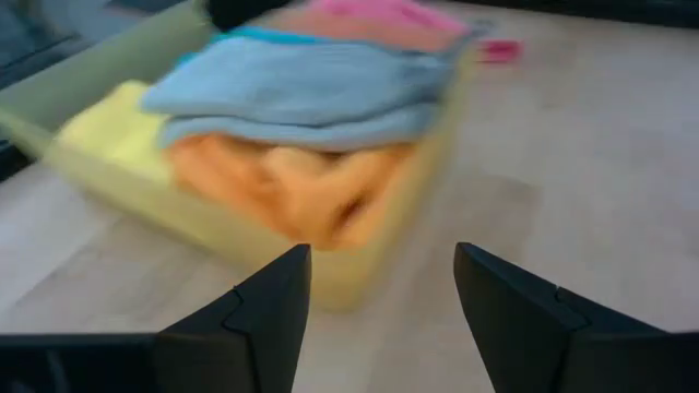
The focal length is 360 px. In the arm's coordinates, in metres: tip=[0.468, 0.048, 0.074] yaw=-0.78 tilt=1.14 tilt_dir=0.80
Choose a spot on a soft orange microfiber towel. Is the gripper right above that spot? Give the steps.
Soft orange microfiber towel: at (317, 216)
Where the gripper would land: (379, 359)
Gap right in the image ≈ -0.027 m
Gap up in the image ≈ 0.045 m
Image right, in the arm's axes = (cos(yaw), sin(yaw)) = (cos(-0.78), sin(-0.78)) = (0.711, -0.703)
Image up, in the arm's axes = (-sin(yaw), cos(yaw)) = (0.703, 0.711)
Move = gap right * image right + gap up * image up = -0.027 * (0.711, -0.703) + 0.045 * (0.703, 0.711) = (0.012, 0.051) m
New position = tip + move = (0.468, 0.048) + (0.012, 0.051) = (0.480, 0.099) m
Length of the move = sqrt(0.012^2 + 0.051^2) = 0.052 m
Lined up (within 0.02 m)? 0.052 >= 0.02, so no
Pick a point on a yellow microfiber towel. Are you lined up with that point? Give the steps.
Yellow microfiber towel: at (110, 132)
Where the gripper would land: (379, 359)
Gap right in the image ≈ -0.172 m
Gap up in the image ≈ 0.132 m
Image right, in the arm's axes = (cos(yaw), sin(yaw)) = (cos(-0.78), sin(-0.78)) = (0.711, -0.703)
Image up, in the arm's axes = (-sin(yaw), cos(yaw)) = (0.703, 0.711)
Move = gap right * image right + gap up * image up = -0.172 * (0.711, -0.703) + 0.132 * (0.703, 0.711) = (-0.029, 0.215) m
New position = tip + move = (0.468, 0.048) + (-0.029, 0.215) = (0.439, 0.263) m
Length of the move = sqrt((-0.029)^2 + 0.215^2) = 0.217 m
Lined up (within 0.02 m)? 0.217 >= 0.02, so no
